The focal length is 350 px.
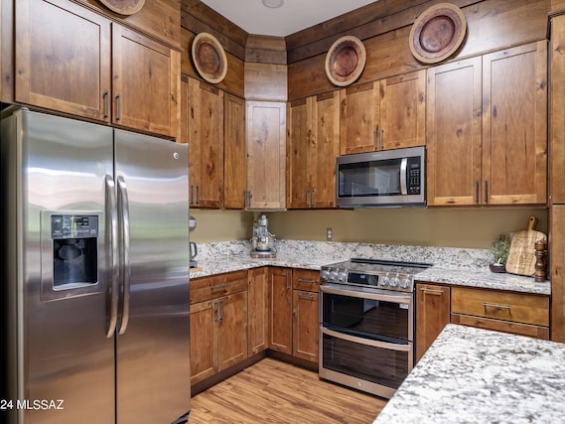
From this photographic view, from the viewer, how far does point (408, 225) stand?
3018 millimetres

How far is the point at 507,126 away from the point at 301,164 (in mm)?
1641

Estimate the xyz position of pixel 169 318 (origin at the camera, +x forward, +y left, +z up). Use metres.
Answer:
(2.12, 0.67, -0.63)

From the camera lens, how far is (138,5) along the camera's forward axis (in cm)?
215

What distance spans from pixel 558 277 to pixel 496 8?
5.88 feet

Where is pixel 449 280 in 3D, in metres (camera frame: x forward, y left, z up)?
(2.27, -1.09, -0.45)

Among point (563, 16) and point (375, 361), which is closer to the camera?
point (563, 16)

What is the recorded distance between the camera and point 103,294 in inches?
70.6

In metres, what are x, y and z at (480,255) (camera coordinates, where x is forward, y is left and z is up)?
(2.67, -1.52, -0.34)

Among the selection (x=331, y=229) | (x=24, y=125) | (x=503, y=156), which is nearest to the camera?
(x=24, y=125)

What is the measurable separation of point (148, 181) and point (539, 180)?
2.38m

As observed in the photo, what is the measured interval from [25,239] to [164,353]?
0.99 meters

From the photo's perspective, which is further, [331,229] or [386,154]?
[331,229]

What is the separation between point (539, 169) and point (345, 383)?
78.5 inches

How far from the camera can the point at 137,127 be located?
2.20m

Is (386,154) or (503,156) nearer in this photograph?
(503,156)

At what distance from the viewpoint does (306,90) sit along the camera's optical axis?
10.6 feet

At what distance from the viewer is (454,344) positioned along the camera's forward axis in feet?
3.38

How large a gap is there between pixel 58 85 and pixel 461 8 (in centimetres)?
263

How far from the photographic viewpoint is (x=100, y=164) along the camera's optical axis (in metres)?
1.79

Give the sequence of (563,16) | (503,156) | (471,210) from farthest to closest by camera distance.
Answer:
(471,210), (503,156), (563,16)

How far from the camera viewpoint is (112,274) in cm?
181

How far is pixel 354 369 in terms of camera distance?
8.53ft
